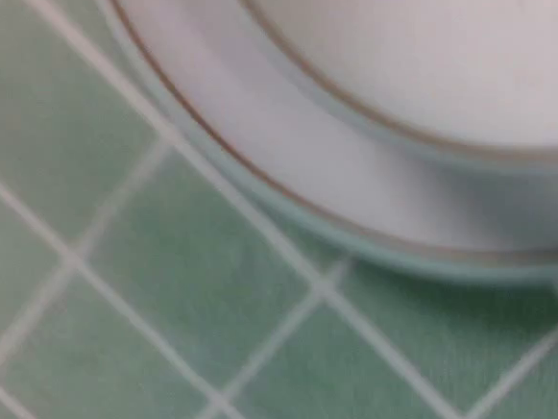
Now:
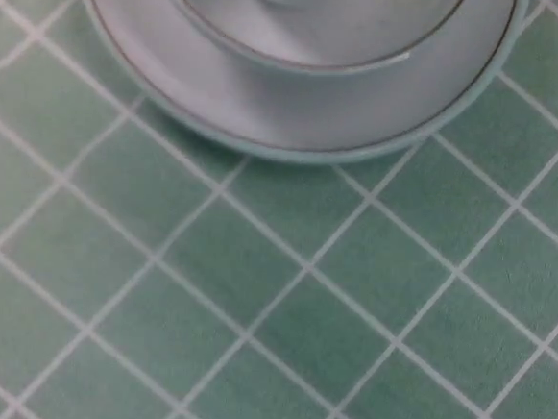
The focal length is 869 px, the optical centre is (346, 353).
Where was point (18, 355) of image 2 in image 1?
out of view
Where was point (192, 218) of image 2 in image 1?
[282, 342]
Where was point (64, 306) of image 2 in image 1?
out of view
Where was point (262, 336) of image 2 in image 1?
out of view
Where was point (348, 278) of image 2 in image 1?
out of view
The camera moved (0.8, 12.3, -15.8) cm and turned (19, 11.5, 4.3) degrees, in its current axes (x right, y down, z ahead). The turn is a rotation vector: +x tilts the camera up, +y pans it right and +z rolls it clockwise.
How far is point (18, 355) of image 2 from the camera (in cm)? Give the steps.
Same point in image 1: out of view, so can't triangulate
Depth by eye ≈ 34.1 cm
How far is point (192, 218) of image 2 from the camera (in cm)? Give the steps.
Same point in image 1: (282, 342)
Lens distortion: small
Without the rotation = (282, 342) rotated by (-19, -11.5, -4.3) degrees = (102, 659)
Disparity in y = 659 − 218 = 441 px
Pixels from centre = 659 − 353 = 306 px
Depth = (focal length × move down − pixels from centre × move ahead) ÷ disparity = (869 × 12.3 − 306 × (-15.8)) ÷ 441 = (10688.7 − (-4834.8)) ÷ 441 = 15523.5 ÷ 441 = 35.2 cm
